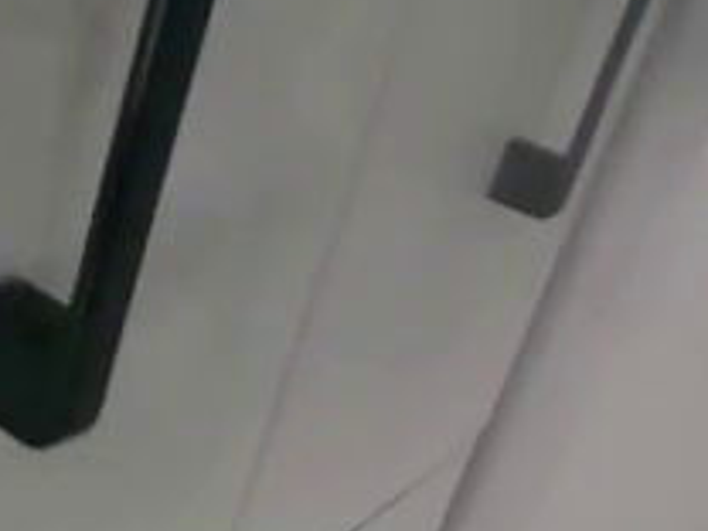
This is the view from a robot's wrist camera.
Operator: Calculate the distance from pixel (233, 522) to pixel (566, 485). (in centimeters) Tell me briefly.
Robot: Close to 33.0 centimeters.
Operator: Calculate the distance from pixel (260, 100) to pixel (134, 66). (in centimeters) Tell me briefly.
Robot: Close to 6.7 centimeters.
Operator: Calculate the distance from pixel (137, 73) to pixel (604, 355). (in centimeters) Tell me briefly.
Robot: Close to 45.7 centimeters.
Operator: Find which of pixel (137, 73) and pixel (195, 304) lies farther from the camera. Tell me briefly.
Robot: My answer is pixel (195, 304).
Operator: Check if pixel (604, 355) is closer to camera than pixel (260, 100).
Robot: Nope.
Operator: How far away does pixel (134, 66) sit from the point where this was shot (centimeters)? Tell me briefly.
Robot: 17.7 centimeters or so.
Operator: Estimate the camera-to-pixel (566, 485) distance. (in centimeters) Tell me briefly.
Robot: Estimated at 61.5 centimeters.
